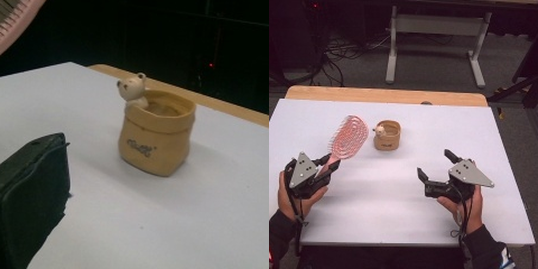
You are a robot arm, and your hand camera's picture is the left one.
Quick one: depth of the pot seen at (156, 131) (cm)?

Roughly 26.5 cm.

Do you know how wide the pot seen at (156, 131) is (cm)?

I'd say 7.6 cm.

